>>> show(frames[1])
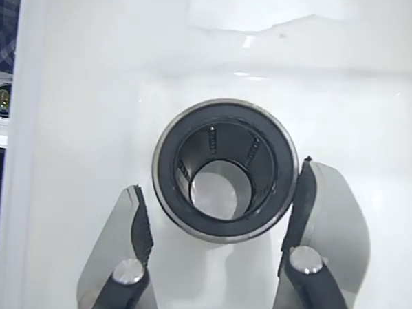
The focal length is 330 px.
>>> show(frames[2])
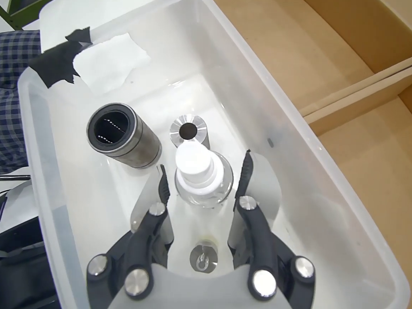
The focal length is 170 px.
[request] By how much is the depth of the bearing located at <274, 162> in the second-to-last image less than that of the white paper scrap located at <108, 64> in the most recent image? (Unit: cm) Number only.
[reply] 6.1
